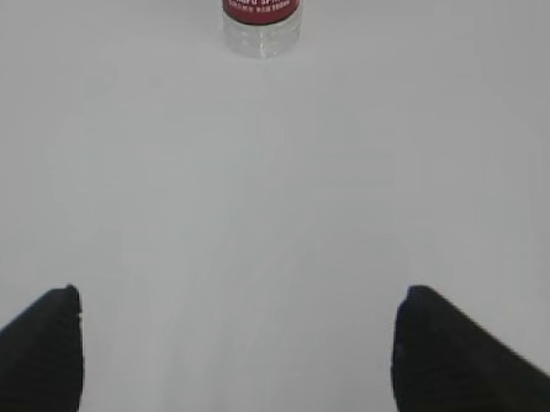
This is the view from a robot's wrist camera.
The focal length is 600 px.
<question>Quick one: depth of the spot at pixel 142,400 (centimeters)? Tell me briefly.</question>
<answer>From the lens, the spot at pixel 142,400 is about 33.6 cm away.</answer>
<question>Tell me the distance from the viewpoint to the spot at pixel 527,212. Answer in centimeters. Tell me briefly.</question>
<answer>In this image, the depth of the spot at pixel 527,212 is roughly 40.4 cm.</answer>
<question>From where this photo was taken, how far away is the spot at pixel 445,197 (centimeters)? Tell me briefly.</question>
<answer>The estimated depth of the spot at pixel 445,197 from the camera is 41.1 cm.</answer>
